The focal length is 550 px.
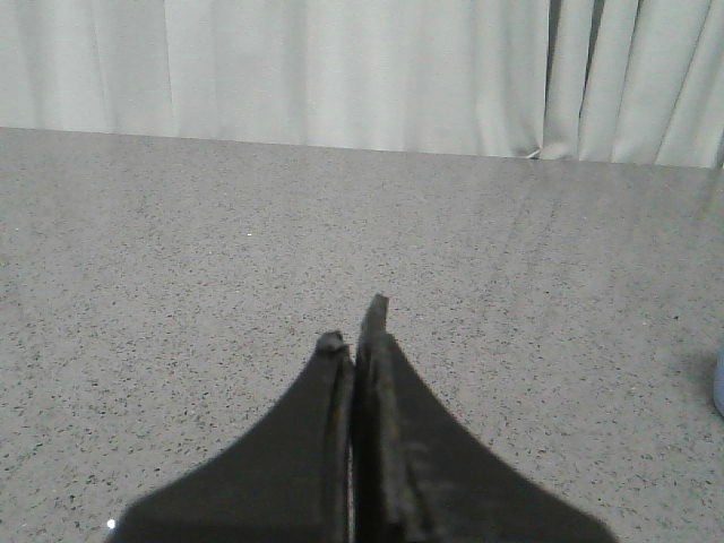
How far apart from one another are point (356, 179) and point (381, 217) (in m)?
0.111

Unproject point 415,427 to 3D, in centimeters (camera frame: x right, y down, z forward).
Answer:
(0.8, 2.7, 8.3)

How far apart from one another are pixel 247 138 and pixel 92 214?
0.913ft

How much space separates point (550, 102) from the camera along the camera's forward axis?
783 millimetres

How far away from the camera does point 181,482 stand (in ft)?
0.213

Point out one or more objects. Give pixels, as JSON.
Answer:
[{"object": "blue cup", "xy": [720, 385]}]

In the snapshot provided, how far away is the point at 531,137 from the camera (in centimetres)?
80.9

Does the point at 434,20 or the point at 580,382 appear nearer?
the point at 580,382

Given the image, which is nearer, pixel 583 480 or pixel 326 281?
pixel 583 480

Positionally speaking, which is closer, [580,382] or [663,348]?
[580,382]

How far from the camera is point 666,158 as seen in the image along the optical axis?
2.738 ft

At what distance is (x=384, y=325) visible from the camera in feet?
0.444

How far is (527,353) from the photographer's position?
42.4 cm

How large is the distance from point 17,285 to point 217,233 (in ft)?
0.572

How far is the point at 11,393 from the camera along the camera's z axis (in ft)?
1.164

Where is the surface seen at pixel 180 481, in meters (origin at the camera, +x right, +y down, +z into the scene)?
(-0.021, 0.027, 0.065)

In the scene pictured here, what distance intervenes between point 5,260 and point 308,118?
429 millimetres

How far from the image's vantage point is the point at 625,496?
0.319m
